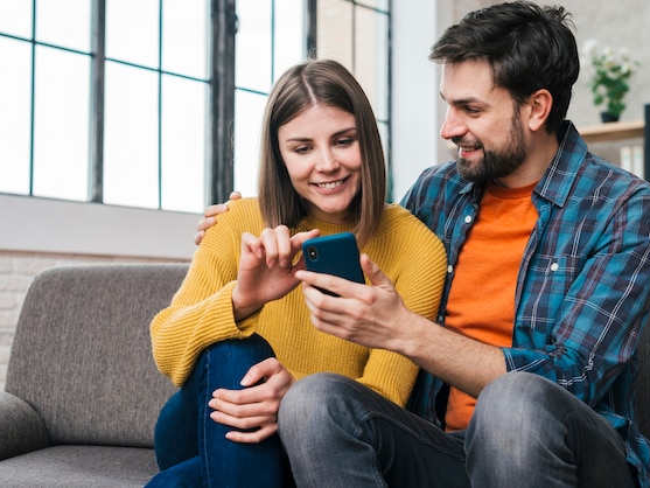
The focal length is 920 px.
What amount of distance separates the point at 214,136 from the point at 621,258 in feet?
9.98

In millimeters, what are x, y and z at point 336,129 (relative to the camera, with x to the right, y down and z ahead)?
(21, -207, 1646)

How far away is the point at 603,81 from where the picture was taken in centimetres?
478

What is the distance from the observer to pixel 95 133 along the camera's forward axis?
12.4ft

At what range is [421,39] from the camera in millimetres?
5326

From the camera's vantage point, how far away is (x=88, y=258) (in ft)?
11.7

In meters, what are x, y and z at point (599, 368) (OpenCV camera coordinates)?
(0.43, 0.19, 1.42)

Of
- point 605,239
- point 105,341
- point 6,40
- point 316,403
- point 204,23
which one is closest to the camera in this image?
point 316,403

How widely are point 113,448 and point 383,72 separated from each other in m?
3.78

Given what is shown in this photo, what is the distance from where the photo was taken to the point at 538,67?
1.71 metres

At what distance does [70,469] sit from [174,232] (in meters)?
2.13

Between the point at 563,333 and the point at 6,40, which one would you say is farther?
the point at 6,40

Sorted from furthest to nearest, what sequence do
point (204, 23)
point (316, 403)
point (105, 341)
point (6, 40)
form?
point (204, 23)
point (6, 40)
point (105, 341)
point (316, 403)

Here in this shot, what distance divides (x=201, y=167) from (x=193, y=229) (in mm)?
425

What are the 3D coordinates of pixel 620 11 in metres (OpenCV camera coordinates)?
(1.63, -1.29, 5.04)

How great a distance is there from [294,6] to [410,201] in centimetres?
313

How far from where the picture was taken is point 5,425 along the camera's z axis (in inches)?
77.3

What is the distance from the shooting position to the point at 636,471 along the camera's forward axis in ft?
4.56

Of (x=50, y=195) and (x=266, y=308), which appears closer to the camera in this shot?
(x=266, y=308)

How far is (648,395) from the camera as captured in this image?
1.88m

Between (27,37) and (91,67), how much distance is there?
0.30 meters

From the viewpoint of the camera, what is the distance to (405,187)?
5350 millimetres

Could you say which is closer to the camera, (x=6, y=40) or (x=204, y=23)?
(x=6, y=40)
